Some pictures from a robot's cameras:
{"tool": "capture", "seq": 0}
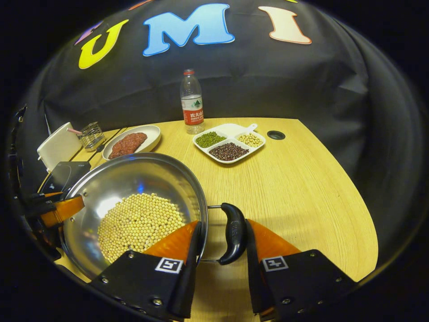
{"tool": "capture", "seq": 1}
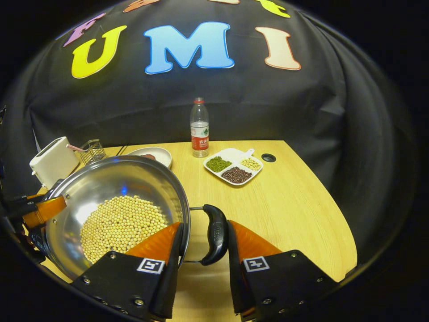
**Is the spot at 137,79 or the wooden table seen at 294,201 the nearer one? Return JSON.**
{"value": "wooden table seen at 294,201"}

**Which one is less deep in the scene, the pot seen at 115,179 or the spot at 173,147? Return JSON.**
{"value": "pot seen at 115,179"}

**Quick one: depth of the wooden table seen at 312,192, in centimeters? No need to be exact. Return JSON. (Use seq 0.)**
{"value_cm": 21}

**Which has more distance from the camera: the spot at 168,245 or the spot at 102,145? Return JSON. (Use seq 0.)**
{"value": "spot at 102,145"}

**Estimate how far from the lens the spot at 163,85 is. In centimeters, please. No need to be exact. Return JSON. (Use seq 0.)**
{"value_cm": 44}

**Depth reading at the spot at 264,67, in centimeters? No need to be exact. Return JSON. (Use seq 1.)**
{"value_cm": 41}

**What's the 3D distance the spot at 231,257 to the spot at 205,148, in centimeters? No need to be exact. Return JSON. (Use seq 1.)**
{"value_cm": 44}

